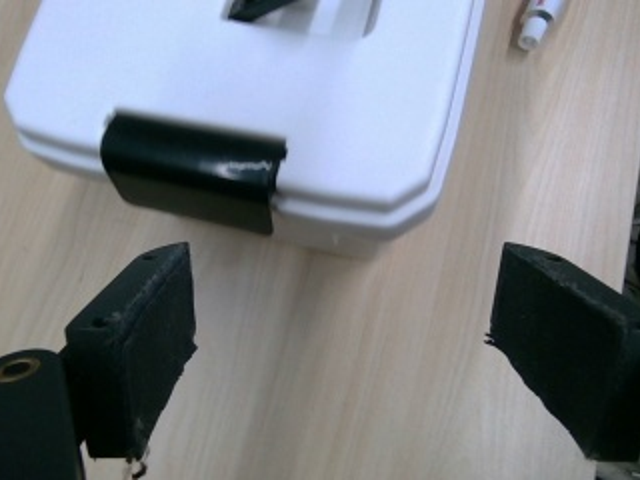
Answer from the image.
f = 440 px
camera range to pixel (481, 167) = 12 in.
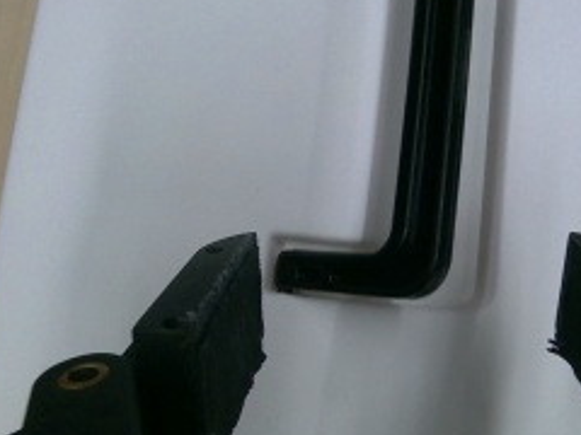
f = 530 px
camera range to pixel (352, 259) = 5 in.
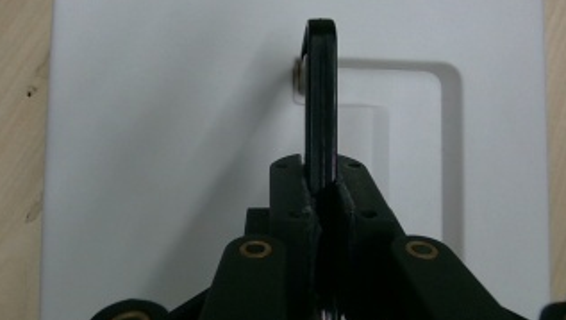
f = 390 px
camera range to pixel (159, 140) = 5 in.
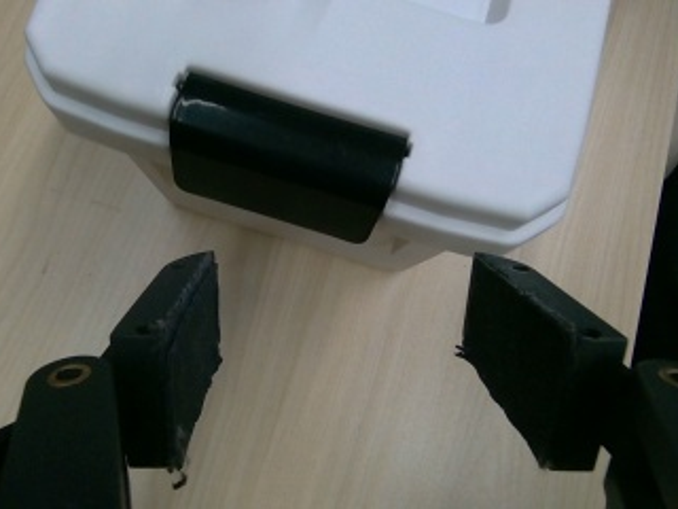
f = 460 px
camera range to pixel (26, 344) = 10 in.
